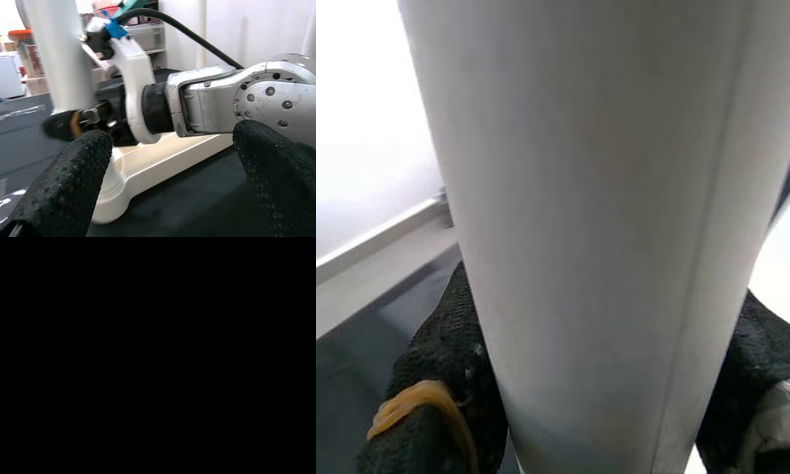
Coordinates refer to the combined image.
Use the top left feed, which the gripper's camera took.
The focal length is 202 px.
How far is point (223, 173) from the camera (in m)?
0.294
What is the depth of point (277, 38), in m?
0.613
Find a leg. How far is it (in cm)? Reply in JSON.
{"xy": [53, 49], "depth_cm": 18.7}
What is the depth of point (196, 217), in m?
0.233
